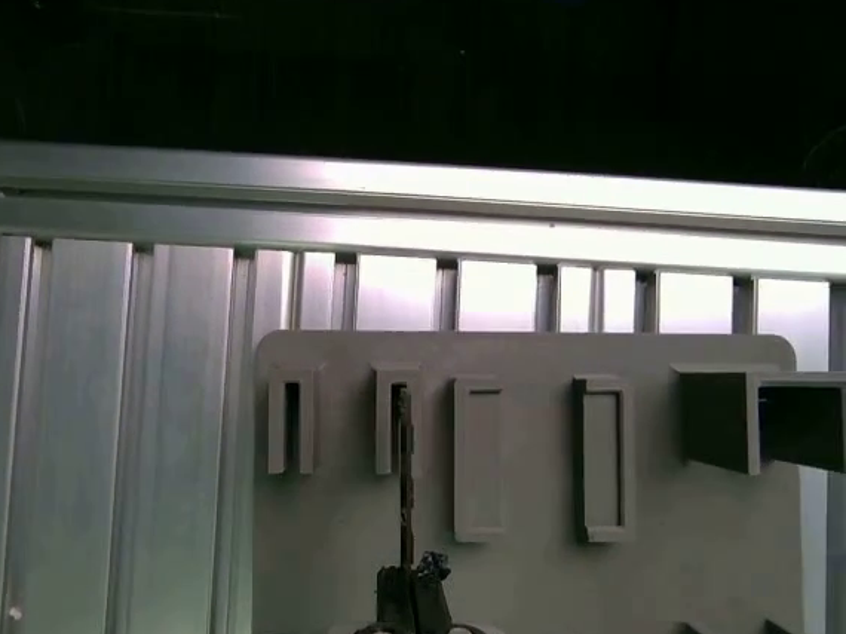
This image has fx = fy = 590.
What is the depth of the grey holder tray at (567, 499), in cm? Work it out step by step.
Real span: about 20.8 cm
Opposite edges: (254, 505), (799, 513)
Span in the image = sqrt((799 - 254)^2 + (513 - 505)^2) = 545 px
Depth = focal length * real span / span in the image = 590 * 20.8 / 545 = 22.5 cm
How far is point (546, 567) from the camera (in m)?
0.219
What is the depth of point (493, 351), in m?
0.223
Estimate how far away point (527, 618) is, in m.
0.219
